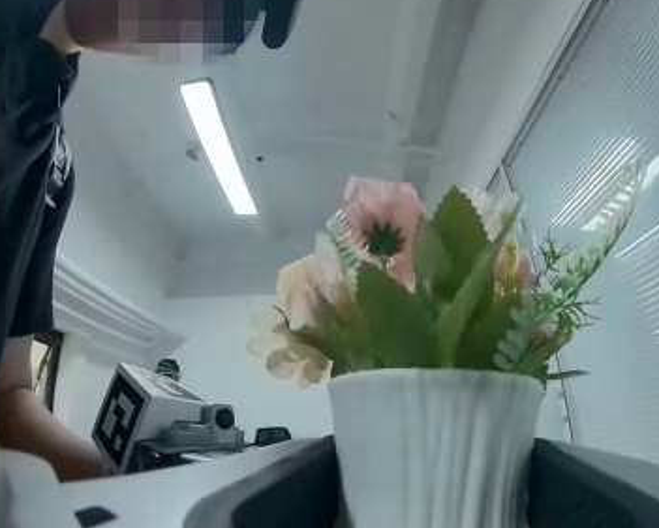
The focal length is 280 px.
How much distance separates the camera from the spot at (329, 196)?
3453 millimeters
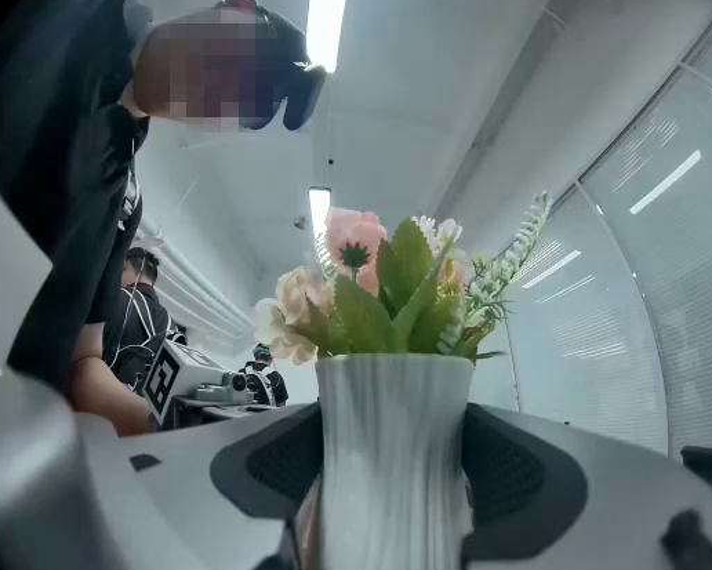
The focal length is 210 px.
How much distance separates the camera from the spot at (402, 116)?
1784 millimeters
